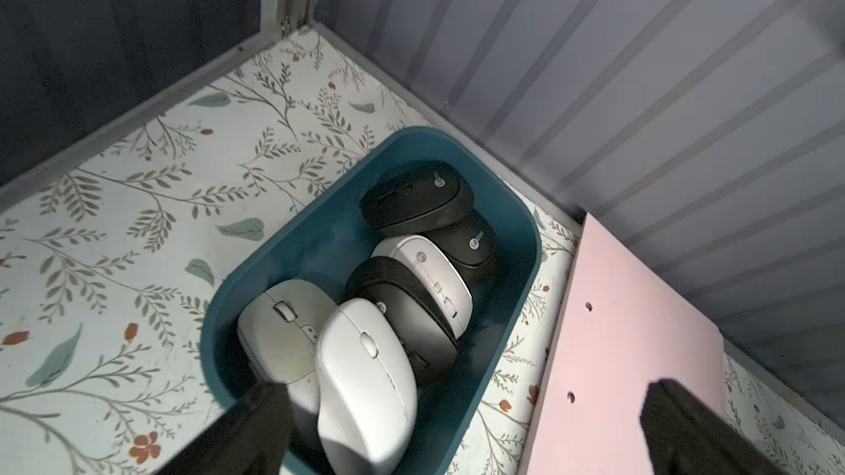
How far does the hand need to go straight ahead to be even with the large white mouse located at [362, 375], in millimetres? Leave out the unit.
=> 90
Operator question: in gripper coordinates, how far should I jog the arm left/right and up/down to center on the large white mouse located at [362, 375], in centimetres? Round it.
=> 6 to the left and 11 down
